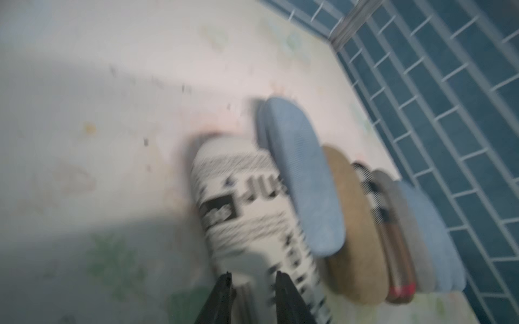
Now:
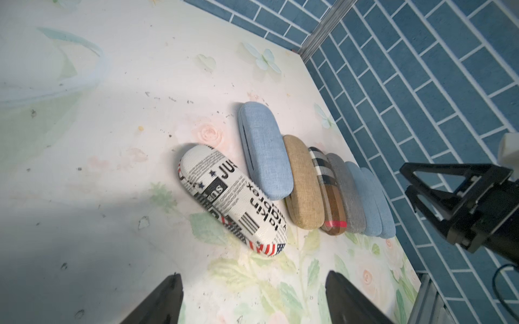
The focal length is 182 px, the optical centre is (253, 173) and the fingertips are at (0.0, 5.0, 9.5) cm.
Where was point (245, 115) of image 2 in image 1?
[272, 116]
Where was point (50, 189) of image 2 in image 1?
out of view
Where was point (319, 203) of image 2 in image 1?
[380, 258]
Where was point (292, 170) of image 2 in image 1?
[341, 205]
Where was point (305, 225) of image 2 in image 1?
[366, 302]
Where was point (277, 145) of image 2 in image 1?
[320, 164]
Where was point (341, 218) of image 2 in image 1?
[409, 277]
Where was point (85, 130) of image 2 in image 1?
out of view
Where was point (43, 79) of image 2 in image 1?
out of view
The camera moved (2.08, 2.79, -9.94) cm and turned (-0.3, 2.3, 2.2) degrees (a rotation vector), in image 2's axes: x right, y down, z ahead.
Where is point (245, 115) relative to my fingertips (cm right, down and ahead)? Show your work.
In image 1: (272, 116)
Lens distortion: small
Without the rotation = (272, 116) rotated by (0.3, -2.3, -2.2) degrees = (262, 115)
Disparity in x = 262 - 245 = 17 px
Pixels from centre = 262 - 253 = 9 px
Depth = (focal length · move right - pixels from centre · move ahead) / disparity = (182 · 2.08 - 9 · (-9.94)) / 17 = (378.56 - (-89.46)) / 17 = 468.02 / 17 = 27.5 cm
Right of the camera ≈ -1.2 cm
Down from the camera ≈ -8.1 cm
From the fingertips = (right, down, depth) - fingertips = (-1.2, -8.1, 27.5) - (0.0, 5.0, 9.5) = (-1.2, -13.1, 18.0) cm
Between the fingers? no
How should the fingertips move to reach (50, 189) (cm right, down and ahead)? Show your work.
In image 1: out of view, so can't triangulate
Depth ≈ 15.2 cm
Right of the camera = (x - centre x) · depth / focal length = (50 - 253) · 15.2 / 182 = -17.0 cm
Down from the camera = (y - centre y) · depth / focal length = (189 - 173) · 15.2 / 182 = 1.3 cm
From the fingertips = (right, down, depth) - fingertips = (-17.0, 1.3, 15.2) - (0.0, 5.0, 9.5) = (-17.0, -3.7, 5.7) cm
Between the fingers? no
